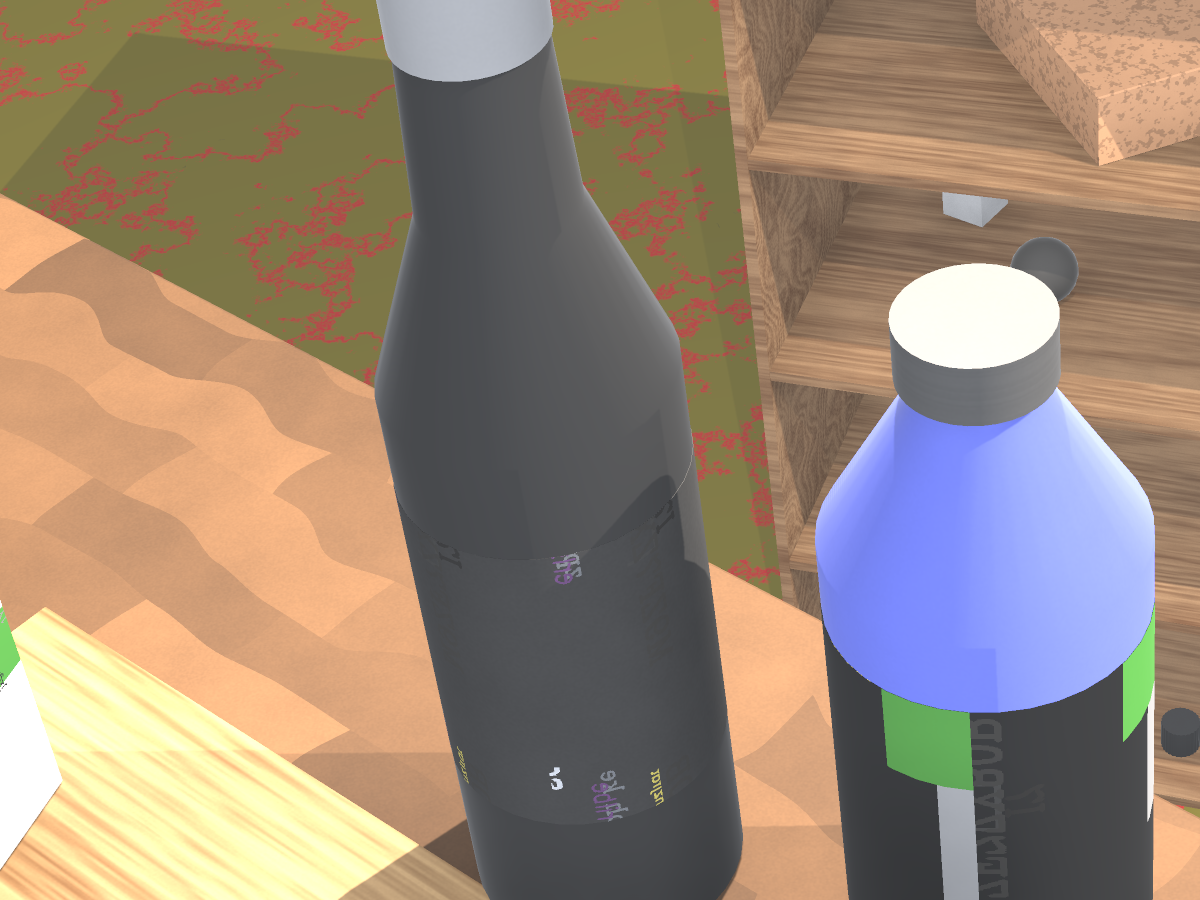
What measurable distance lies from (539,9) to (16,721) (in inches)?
9.61

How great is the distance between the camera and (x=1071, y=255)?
1696 mm

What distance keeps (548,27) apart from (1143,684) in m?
0.168

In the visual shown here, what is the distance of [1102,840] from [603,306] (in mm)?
143

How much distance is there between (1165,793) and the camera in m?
1.815

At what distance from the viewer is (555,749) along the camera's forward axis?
1.933ft

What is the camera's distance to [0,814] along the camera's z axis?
66.3cm

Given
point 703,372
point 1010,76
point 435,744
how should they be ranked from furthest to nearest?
point 703,372 → point 1010,76 → point 435,744

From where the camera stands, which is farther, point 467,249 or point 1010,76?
point 1010,76

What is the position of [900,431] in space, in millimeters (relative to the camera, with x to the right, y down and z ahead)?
(54, -3, 524)

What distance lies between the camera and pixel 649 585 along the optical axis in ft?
1.866

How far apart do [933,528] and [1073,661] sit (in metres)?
0.037

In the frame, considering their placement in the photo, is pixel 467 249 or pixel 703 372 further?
pixel 703 372

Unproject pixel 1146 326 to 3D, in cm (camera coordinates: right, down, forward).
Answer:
(31.7, -7.2, 168.9)

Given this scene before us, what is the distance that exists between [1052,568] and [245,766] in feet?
0.780

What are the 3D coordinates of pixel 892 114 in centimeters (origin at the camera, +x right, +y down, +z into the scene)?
(16.3, -18.7, 161.8)

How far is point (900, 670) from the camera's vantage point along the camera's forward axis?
534mm

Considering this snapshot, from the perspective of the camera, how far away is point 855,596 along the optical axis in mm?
533

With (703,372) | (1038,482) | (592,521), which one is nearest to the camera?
(1038,482)

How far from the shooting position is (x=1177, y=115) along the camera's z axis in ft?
5.096

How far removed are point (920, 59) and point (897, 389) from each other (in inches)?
45.84

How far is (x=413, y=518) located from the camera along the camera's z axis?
0.566m

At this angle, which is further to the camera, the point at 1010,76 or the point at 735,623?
the point at 1010,76
